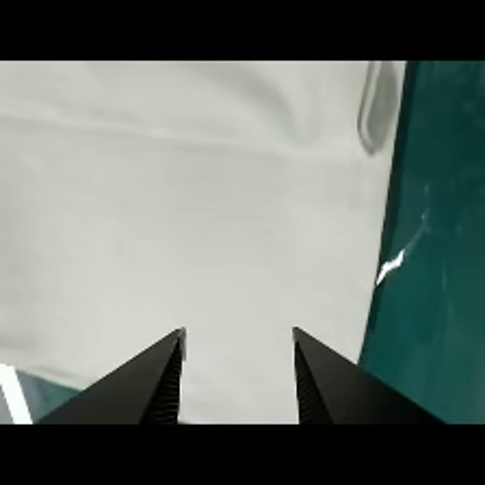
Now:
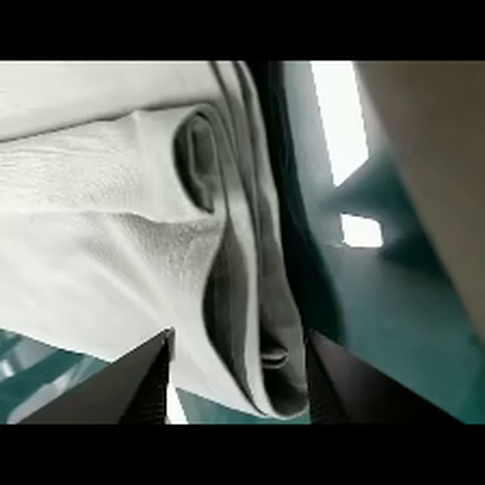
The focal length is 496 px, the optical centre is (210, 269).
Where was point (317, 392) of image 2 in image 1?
on the gripper
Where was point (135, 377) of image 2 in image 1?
on the gripper
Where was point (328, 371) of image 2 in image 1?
on the gripper
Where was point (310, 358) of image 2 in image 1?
on the gripper
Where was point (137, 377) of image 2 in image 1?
on the gripper
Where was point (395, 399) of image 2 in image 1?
on the gripper
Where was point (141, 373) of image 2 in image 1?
on the gripper
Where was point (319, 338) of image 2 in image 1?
on the gripper
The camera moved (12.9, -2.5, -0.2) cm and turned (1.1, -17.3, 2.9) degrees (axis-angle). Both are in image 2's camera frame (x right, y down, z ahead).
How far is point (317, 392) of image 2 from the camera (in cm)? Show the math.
Same point in image 1: it moves with the camera, so can't triangulate
Estimated depth ≈ 16.2 cm
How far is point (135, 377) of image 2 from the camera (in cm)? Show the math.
Same point in image 1: it moves with the camera, so can't triangulate
Estimated depth ≈ 12.5 cm
